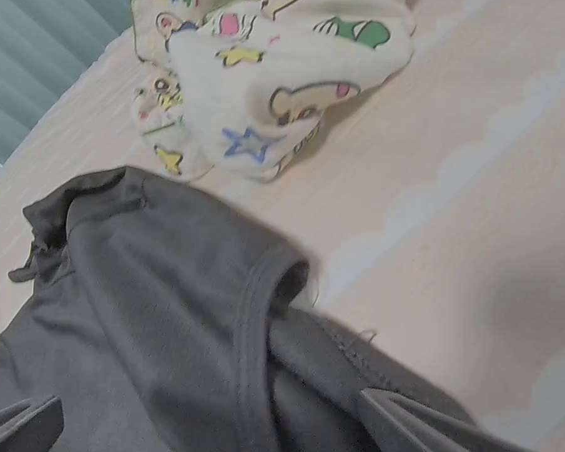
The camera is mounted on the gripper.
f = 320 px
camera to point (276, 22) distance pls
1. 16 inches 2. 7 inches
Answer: 2.
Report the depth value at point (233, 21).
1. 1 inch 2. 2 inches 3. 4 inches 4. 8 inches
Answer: 4.
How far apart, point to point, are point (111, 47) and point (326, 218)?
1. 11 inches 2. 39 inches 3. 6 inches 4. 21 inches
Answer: 2.
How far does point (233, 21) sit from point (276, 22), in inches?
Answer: 1 inch
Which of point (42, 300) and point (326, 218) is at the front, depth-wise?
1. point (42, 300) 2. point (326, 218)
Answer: 2.
